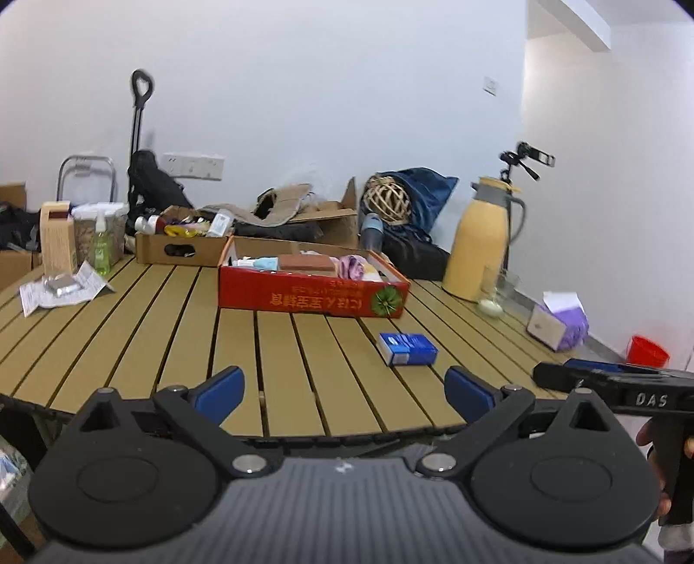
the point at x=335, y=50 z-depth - 41.8 inches.
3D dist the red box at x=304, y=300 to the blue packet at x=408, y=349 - 7.5 inches.
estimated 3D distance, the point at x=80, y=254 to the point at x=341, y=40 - 48.1 inches.
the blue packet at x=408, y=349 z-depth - 16.8 inches.
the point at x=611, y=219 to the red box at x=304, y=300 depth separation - 44.5 inches.
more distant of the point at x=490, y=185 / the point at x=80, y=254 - The point at x=490, y=185.
